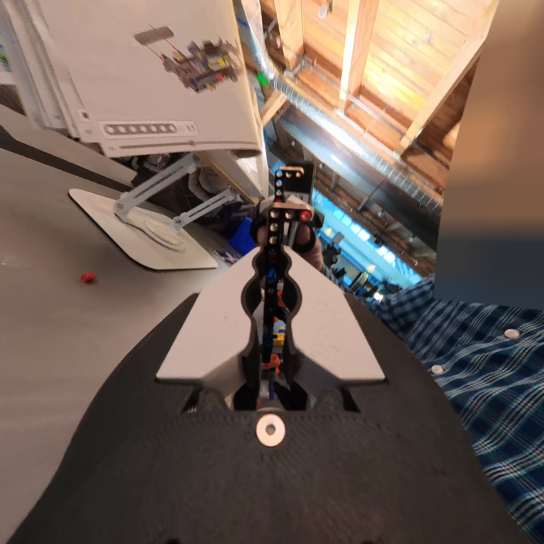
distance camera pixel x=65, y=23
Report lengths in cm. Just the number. 15.6
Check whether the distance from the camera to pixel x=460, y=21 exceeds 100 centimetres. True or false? True.
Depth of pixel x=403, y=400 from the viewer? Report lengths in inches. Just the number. 2.3
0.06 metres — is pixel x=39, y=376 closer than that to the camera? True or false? False.
